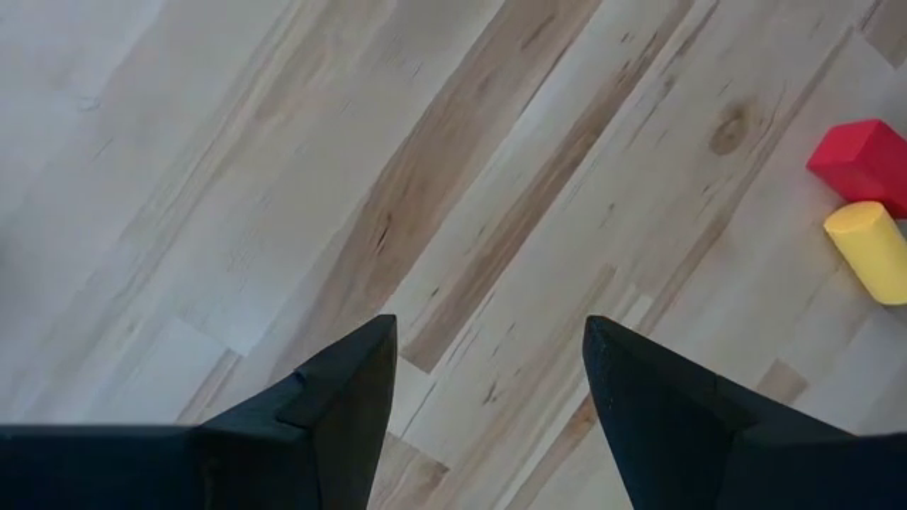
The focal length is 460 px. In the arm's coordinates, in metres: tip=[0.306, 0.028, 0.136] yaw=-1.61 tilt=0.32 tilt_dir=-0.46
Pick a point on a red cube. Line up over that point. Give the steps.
Red cube: at (862, 160)
Where the gripper would land: (439, 277)
Gap right in the image ≈ 0.239 m
Gap up in the image ≈ 0.065 m
Image right, in the arm's axes = (cos(yaw), sin(yaw)) = (cos(-1.61), sin(-1.61)) = (-0.039, -0.999)
Image up, in the arm's axes = (-sin(yaw), cos(yaw)) = (0.999, -0.039)
Move = gap right · image right + gap up · image up = 0.239 · (-0.039, -0.999) + 0.065 · (0.999, -0.039) = (0.056, -0.241) m
Goal = tip + move = (0.306, 0.028) + (0.056, -0.241) = (0.362, -0.213) m
Distance to move = √(0.056² + (-0.241)²) = 0.247 m
Lined up before moving (within 0.02 m)? 0.247 ≥ 0.02, so no
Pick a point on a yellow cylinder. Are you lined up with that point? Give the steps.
Yellow cylinder: at (872, 248)
Where the gripper would land: (439, 277)
Gap right in the image ≈ 0.257 m
Gap up in the image ≈ 0.015 m
Image right, in the arm's axes = (cos(yaw), sin(yaw)) = (cos(-1.61), sin(-1.61)) = (-0.039, -0.999)
Image up, in the arm's axes = (-sin(yaw), cos(yaw)) = (0.999, -0.039)
Move = gap right · image right + gap up · image up = 0.257 · (-0.039, -0.999) + 0.015 · (0.999, -0.039) = (0.005, -0.257) m
Goal = tip + move = (0.306, 0.028) + (0.005, -0.257) = (0.311, -0.229) m
Distance to move = √(0.005² + (-0.257)²) = 0.257 m
Lined up (within 0.02 m)? 0.257 ≥ 0.02, so no
